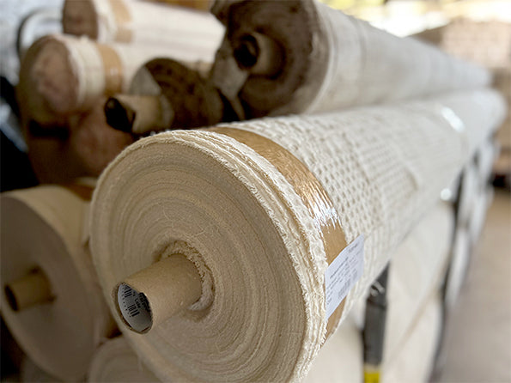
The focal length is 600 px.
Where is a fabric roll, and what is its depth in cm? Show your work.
Location: (81, 74)
Endpoints: (17, 91), (191, 50)
Apparent size = √((191 − 17)² + (91 − 50)²) = 179 px
Real size ≈ 51.2 cm
Depth = focal length × real size / apparent size = 600 × 51.2 / 179 = 171.6 cm
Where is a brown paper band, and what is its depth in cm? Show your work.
Location: (305, 192)
Endpoints: (238, 129), (344, 300)
Apparent size = √((344 − 238)² + (300 − 129)²) = 201 px
Real size ≈ 34.0 cm
Depth = focal length × real size / apparent size = 600 × 34.0 / 201 = 101.5 cm
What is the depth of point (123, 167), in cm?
106.0
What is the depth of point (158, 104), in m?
1.490
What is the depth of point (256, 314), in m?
0.997
